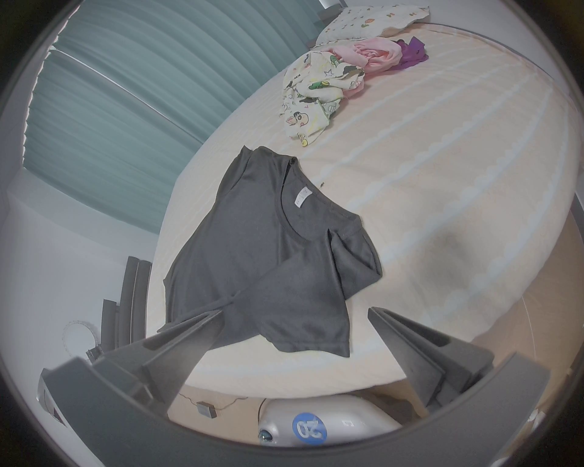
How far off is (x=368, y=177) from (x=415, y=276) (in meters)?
0.136

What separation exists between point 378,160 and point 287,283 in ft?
0.698

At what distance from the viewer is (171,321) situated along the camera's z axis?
372 mm

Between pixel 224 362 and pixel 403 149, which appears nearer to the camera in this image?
pixel 403 149

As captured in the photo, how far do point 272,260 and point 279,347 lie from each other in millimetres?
121

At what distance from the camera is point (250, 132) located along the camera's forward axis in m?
0.501

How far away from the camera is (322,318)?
16.1cm

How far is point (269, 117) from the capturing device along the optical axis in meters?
0.460

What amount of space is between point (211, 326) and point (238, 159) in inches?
16.98

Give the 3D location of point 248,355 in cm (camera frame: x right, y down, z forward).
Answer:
(-6.5, 18.2, 19.7)

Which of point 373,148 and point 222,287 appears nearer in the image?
point 373,148

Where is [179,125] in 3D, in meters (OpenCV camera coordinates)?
(-1.066, -1.020, 1.109)

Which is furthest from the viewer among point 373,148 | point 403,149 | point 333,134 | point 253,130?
point 253,130

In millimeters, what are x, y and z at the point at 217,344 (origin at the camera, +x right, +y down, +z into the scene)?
(-137, 203, 238)

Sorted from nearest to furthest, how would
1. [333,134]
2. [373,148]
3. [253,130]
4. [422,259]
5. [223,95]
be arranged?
[422,259] < [373,148] < [333,134] < [253,130] < [223,95]

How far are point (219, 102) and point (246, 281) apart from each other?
161.3 centimetres

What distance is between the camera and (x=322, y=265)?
184mm

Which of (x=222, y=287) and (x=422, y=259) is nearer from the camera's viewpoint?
(x=422, y=259)

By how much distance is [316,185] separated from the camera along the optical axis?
238mm

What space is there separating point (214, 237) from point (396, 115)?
442 mm

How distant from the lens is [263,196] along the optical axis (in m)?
0.296

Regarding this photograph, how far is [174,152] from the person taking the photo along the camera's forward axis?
1.308 meters

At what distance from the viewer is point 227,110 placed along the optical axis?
1.168m
